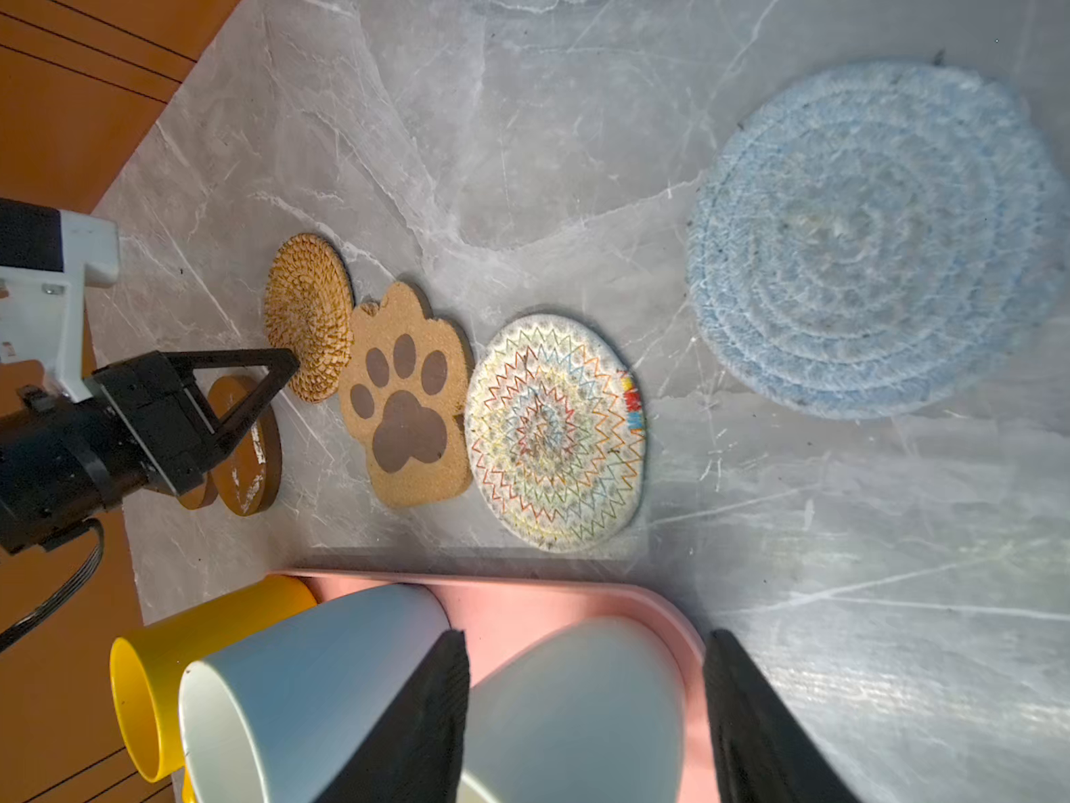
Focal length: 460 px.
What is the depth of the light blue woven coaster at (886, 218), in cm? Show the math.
Real size ≈ 10.4 cm
Edge pixels: (787, 91), (960, 387)
Size in pixels = √((960 − 787)² + (387 − 91)²) = 343 px
Depth = focal length × real size ÷ size in pixels = 460 × 10.4 ÷ 343 = 13.9 cm
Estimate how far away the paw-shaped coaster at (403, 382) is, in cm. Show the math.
Real size ≈ 12.5 cm
Edge pixels: (405, 284), (405, 506)
Size in pixels = 506 − 284 = 222 px
Depth = focal length × real size ÷ size in pixels = 460 × 12.5 ÷ 222 = 25.9 cm
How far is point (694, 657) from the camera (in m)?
0.179
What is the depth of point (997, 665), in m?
0.142
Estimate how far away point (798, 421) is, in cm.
16.6
